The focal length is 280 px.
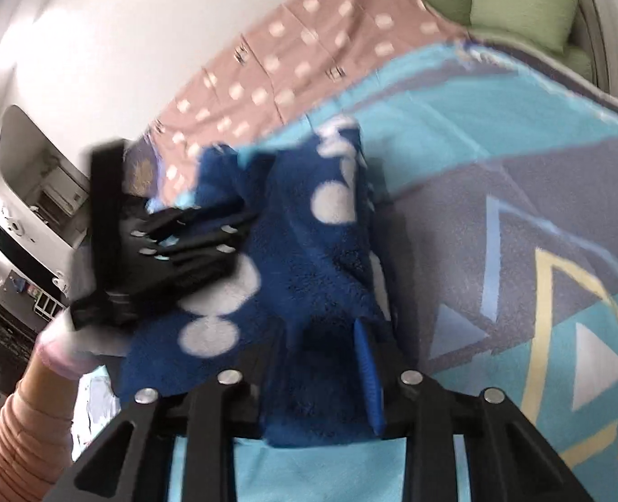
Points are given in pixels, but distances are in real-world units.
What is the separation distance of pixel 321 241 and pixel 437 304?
0.08m

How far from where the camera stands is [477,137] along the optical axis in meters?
0.24

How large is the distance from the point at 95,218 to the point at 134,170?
63.43 inches

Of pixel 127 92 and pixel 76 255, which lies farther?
pixel 127 92

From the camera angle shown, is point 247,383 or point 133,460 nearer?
point 133,460

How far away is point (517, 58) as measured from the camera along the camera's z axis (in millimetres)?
382

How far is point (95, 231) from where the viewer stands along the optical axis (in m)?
0.12

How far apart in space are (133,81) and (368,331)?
5.825 ft

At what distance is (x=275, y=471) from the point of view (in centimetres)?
13.4

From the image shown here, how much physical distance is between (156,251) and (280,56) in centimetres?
117.3

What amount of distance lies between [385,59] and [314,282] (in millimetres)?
923

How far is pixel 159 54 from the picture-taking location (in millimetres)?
1070

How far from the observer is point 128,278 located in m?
0.14

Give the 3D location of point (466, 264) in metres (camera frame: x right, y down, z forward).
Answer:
(0.102, 0.009, 0.162)

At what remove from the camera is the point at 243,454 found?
0.500ft

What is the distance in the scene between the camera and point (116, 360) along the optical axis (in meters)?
0.17

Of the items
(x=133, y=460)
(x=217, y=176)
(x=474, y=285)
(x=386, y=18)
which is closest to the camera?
(x=133, y=460)

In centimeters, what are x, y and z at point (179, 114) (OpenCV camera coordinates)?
(-65.9, -69.6, 119.9)

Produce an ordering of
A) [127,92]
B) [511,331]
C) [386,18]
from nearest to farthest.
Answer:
[511,331] < [386,18] < [127,92]

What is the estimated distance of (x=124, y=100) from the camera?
1.22 m

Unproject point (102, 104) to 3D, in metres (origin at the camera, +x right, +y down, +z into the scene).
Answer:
(-1.291, -0.915, 1.217)

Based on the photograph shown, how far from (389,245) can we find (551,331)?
0.438 feet

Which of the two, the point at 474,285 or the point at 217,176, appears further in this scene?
the point at 217,176
